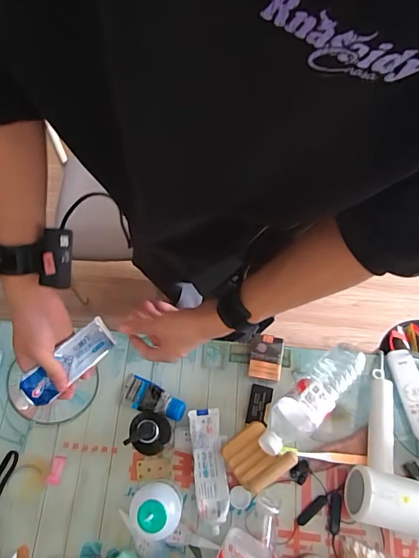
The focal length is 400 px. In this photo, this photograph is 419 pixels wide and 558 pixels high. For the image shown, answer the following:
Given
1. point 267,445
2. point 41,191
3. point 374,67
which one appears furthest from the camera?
point 267,445

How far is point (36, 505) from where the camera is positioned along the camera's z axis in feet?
1.958

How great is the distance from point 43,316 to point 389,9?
43.5cm

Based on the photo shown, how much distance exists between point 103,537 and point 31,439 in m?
0.194

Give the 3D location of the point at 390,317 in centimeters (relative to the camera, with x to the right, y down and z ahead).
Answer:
(64.4, 14.6, 151.3)

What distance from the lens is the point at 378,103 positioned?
239 mm

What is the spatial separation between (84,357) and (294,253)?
31.4 cm

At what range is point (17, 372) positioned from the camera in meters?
0.683

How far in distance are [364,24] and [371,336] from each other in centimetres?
144.4

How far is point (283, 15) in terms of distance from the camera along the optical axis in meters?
0.215

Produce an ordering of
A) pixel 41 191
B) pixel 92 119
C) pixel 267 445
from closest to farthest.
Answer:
pixel 92 119
pixel 41 191
pixel 267 445

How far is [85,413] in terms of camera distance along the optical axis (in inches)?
26.01

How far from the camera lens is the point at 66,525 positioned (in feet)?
1.929

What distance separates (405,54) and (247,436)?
1.721ft

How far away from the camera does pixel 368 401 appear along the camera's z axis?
2.223ft

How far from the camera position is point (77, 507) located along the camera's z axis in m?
0.599

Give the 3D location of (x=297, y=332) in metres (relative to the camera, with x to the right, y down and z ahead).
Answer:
(0.324, 0.207, 1.540)

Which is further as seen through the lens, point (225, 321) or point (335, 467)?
point (335, 467)

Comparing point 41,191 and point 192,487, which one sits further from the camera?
point 192,487

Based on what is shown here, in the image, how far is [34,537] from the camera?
578 mm

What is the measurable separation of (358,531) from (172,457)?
30.0 cm

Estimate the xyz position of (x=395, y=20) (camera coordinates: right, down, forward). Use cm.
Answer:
(8.2, -11.4, 19.6)

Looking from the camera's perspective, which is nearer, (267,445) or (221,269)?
(221,269)
